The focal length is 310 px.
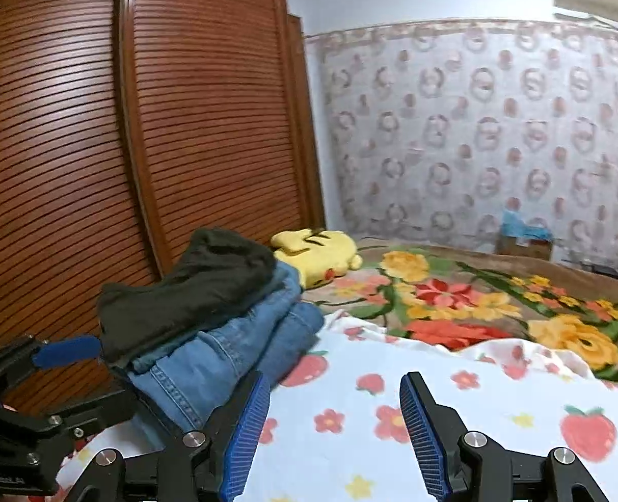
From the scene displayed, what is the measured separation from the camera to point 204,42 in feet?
2.751

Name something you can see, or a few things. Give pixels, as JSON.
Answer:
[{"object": "dark pants", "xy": [189, 288]}]

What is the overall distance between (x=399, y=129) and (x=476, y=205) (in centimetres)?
68.2

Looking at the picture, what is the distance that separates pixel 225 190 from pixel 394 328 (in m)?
0.673

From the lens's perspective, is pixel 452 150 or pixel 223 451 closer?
pixel 223 451

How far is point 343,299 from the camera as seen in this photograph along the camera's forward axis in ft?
3.494

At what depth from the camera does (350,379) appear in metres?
0.414

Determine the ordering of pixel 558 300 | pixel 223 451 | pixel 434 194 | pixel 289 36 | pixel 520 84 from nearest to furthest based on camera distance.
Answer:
pixel 223 451 < pixel 558 300 < pixel 289 36 < pixel 520 84 < pixel 434 194

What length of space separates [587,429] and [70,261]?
97.7 centimetres

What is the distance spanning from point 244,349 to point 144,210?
23.39 inches

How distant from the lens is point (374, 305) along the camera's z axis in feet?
3.351

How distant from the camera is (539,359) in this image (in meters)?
0.579

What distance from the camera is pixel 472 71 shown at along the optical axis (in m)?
1.542

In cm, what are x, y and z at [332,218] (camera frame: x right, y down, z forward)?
(17.0, -23.8, 238.2)

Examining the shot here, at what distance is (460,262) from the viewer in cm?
126.0

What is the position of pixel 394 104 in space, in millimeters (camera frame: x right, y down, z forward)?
(526, -966, 1896)

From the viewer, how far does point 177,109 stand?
81.0 cm

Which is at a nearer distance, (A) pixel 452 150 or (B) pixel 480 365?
(B) pixel 480 365
